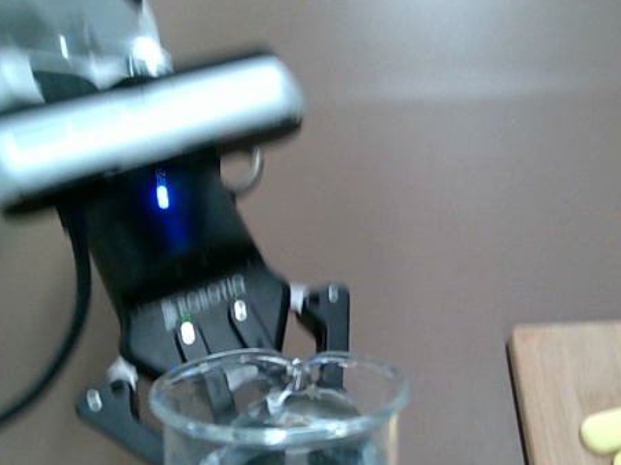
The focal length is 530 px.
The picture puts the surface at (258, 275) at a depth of 23.4 centimeters.
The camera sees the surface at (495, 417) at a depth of 35.3 centimeters.
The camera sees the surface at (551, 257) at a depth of 42.5 centimeters.
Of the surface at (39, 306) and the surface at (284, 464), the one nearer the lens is the surface at (284, 464).
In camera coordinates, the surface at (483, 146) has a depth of 51.8 centimeters.
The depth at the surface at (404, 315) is 41.6 centimeters.
